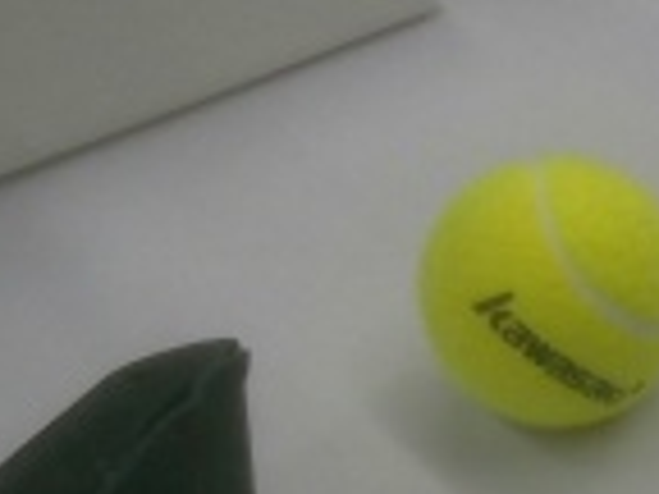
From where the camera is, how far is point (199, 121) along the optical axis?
417mm

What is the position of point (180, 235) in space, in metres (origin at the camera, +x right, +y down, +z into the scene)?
(-0.047, -0.003, 0.353)

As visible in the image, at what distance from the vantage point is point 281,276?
0.325m

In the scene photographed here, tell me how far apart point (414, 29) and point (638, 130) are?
0.438ft

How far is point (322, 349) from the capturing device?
0.960 feet

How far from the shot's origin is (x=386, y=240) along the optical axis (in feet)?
1.090

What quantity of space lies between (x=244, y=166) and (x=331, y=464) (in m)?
0.157

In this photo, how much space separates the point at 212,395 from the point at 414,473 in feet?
0.553

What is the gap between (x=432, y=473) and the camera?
0.246m

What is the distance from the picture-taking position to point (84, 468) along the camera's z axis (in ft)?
0.246

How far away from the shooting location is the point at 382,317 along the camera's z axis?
0.300 meters

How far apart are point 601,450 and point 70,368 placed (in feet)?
0.505

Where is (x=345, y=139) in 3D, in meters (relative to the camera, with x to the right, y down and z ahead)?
(0.008, -0.040, 0.390)

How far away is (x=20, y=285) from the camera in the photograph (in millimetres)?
342

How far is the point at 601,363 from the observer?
0.704ft

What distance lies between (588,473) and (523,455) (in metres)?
0.017

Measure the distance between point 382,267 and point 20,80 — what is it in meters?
0.150

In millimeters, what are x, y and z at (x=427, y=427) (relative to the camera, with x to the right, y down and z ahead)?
(26, 47, 260)
